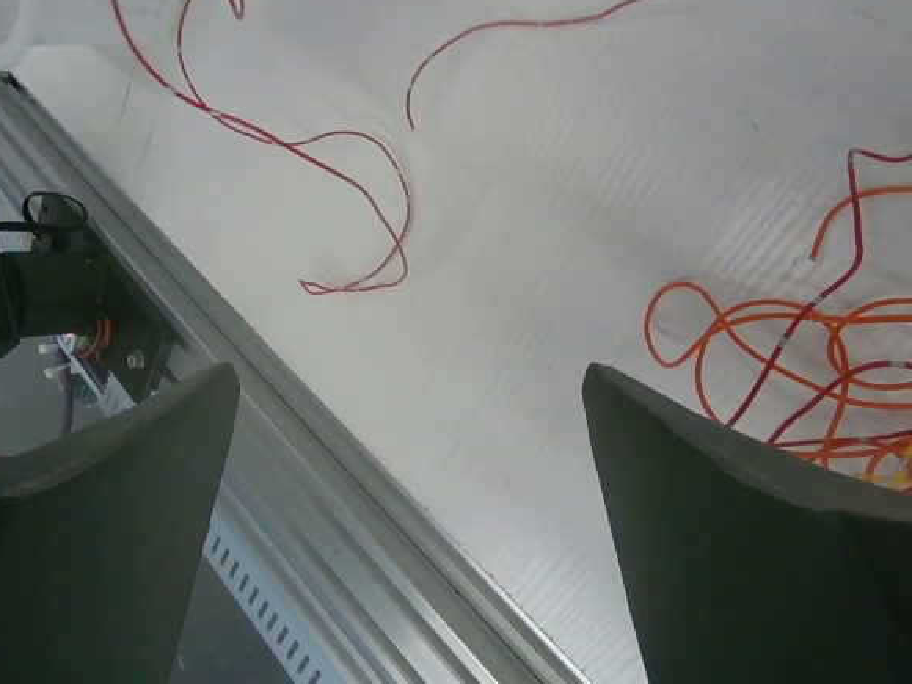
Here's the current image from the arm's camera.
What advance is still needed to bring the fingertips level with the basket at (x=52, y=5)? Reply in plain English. To be level with the basket at (x=52, y=5), the gripper must still advance 24.0 cm.
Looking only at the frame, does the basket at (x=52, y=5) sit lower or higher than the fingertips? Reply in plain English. The basket at (x=52, y=5) is higher in the frame.
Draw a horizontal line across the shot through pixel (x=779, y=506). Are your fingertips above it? Yes.
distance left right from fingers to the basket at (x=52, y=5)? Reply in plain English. The lateral shift required before the jaws line up with the basket at (x=52, y=5) is 18.8 cm left.
